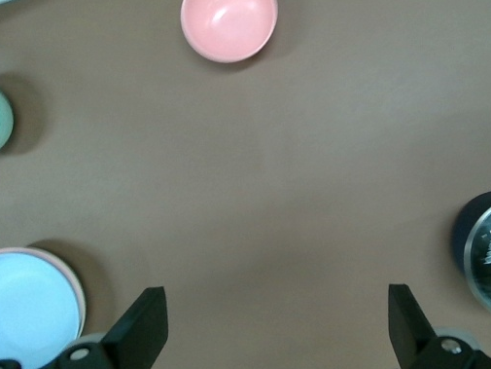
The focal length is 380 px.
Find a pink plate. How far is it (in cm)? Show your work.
Location: (229, 2)
Edge pixels: (181, 12), (276, 12)
Size in pixels = 276 - 181 = 95 px
True size ~ 13.8 cm
Distance = focal length * true size / size in pixels = 380 * 13.8 / 95 = 55.2 cm
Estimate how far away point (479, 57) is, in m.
0.561
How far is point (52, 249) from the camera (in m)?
0.614
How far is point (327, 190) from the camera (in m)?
0.585
